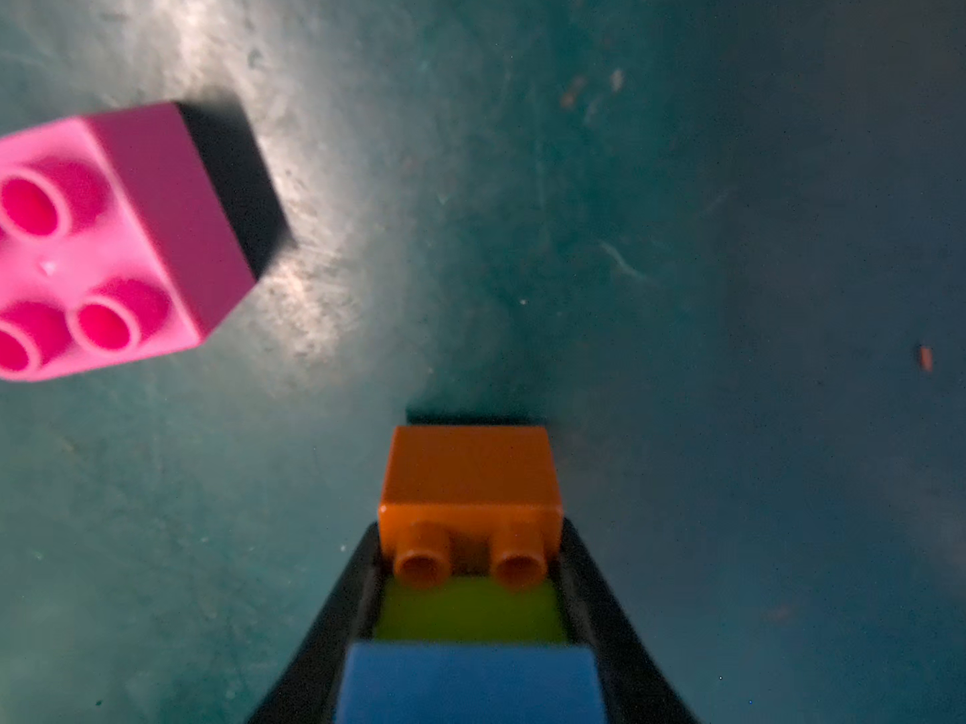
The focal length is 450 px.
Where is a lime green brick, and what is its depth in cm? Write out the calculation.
Pixel: (466, 611)
Edge pixels: (381, 608), (559, 611)
Size in pixels = √((559 − 381)² + (611 − 608)²) = 178 px
Actual size ≈ 3.0 cm
Depth = focal length × actual size ÷ size in pixels = 450 × 3.0 ÷ 178 = 7.6 cm
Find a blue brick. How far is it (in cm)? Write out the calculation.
Pixel: (408, 683)
Edge pixels: (341, 682), (598, 682)
Size in pixels = 598 − 341 = 257 px
Actual size ≈ 3.3 cm
Depth = focal length × actual size ÷ size in pixels = 450 × 3.3 ÷ 257 = 5.8 cm
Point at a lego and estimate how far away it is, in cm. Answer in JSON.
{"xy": [69, 223], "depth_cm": 5.6}
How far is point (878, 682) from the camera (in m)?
0.137
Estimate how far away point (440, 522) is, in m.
0.077
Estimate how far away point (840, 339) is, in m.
0.088
